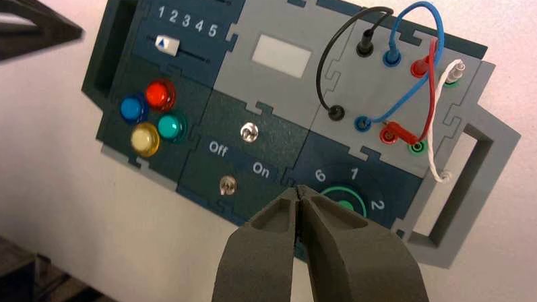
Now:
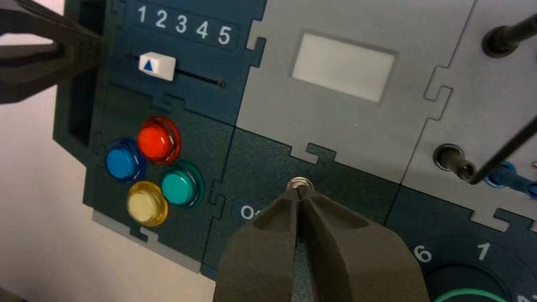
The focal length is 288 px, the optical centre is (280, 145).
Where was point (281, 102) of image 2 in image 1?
[243, 75]
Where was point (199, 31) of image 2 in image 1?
[197, 26]
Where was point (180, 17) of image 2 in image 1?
[186, 17]
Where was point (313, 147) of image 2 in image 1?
[260, 104]
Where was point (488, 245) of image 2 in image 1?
[357, 169]
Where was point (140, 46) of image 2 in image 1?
[156, 31]
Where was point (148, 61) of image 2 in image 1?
[162, 40]
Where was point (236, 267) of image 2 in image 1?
on the gripper
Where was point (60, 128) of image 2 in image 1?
[89, 83]
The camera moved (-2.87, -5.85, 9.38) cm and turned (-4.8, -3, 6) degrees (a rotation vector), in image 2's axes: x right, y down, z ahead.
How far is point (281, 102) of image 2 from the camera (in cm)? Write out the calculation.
Match in image 1: (243, 75)
Lens distortion: small
Corrected for the turn = (243, 75) rotated by (4.8, 3, -6) degrees = (249, 53)
Parallax in y = 53 − 102 = -49 px
Pixels from centre = 53 − 145 = -92 px
Depth = (focal length × move down − pixels from centre × move ahead) / parallax = (288 × (-5.85) − (-92) × 9.38) / (-49) = (-1684.8 − (-862.96)) / (-49) = -821.84 / (-49) = 16.8 cm
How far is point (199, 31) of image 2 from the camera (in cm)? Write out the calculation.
Match in image 1: (197, 26)
Lens distortion: small
Corrected for the turn = (197, 26) rotated by (4.8, 3, -6) degrees = (197, 8)
Parallax in y = 8 − 31 = -23 px
Pixels from centre = 8 − 145 = -137 px
Depth = (focal length × move down − pixels from centre × move ahead) / parallax = (288 × (-5.85) − (-137) × 9.38) / (-23) = (-1684.8 − (-1285.06)) / (-23) = -399.74 / (-23) = 17.4 cm
